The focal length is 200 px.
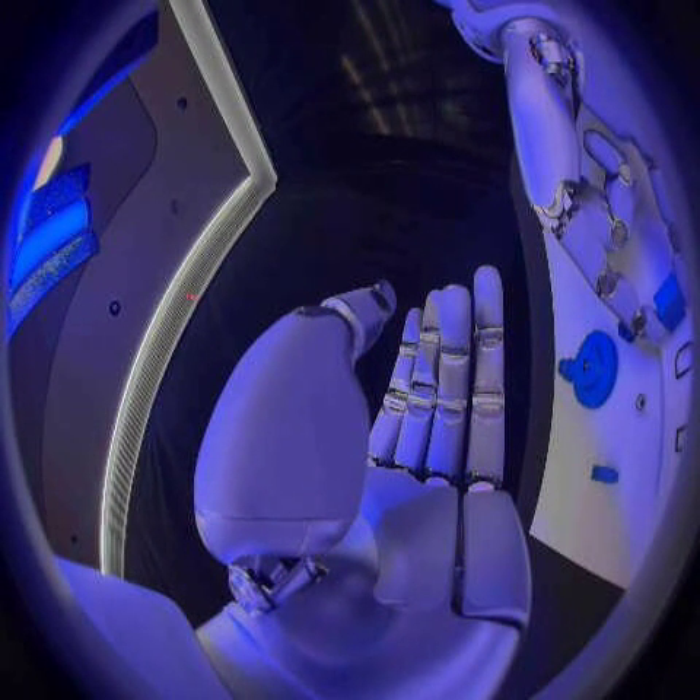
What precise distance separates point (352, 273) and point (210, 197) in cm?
104.1

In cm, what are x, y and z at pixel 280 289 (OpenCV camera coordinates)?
(-33.3, -23.0, 87.7)

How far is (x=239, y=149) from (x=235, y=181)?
0.215m

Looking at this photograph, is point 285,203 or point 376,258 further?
point 285,203

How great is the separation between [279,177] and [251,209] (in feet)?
1.338

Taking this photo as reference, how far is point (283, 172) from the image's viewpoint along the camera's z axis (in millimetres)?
1358

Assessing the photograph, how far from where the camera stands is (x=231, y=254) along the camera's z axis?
1.060m

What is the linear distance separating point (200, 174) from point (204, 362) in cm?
94.8

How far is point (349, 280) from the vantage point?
83.1 centimetres

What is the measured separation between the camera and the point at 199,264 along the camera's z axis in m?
0.938

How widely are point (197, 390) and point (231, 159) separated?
1220 millimetres

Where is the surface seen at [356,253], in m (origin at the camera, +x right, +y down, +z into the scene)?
(0.017, -0.364, 0.883)

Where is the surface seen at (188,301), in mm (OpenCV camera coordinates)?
(-938, -231, 908)

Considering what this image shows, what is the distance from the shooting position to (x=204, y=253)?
958mm

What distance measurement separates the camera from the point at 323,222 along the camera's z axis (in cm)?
100.8

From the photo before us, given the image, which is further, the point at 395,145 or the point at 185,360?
the point at 395,145

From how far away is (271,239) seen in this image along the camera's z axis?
3.385ft

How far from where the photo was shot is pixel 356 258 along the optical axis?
0.871 m

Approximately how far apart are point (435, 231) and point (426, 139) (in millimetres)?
791

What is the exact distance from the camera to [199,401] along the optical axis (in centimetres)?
73.9
